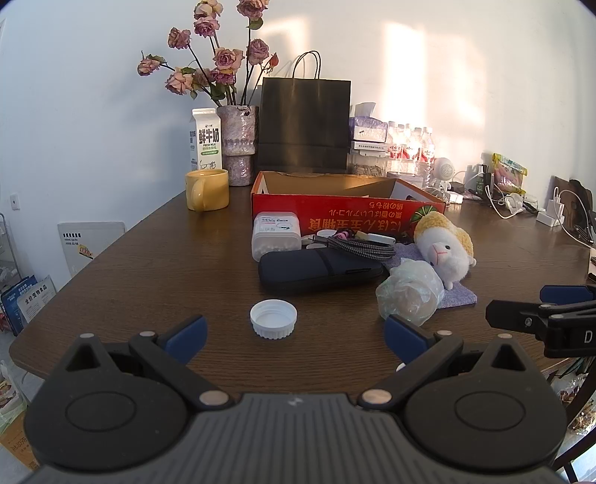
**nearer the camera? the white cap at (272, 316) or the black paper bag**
the white cap

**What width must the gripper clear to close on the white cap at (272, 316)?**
1.5 inches

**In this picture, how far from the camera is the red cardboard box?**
16.3 inches

